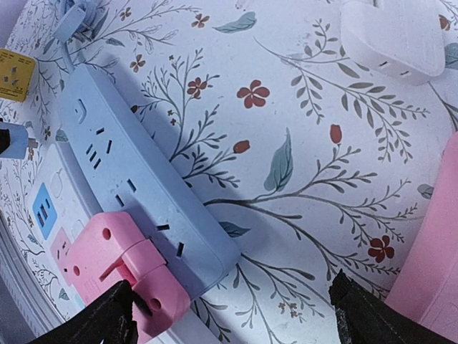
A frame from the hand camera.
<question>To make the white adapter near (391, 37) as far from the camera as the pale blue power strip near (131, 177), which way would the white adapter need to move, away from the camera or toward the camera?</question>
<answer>away from the camera</answer>
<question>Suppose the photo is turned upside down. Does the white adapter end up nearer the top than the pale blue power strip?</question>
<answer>no</answer>
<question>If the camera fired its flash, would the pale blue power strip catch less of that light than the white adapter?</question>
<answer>yes</answer>
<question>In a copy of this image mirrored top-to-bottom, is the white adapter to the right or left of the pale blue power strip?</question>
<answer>right</answer>
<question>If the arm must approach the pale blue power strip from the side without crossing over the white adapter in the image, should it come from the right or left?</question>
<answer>left</answer>
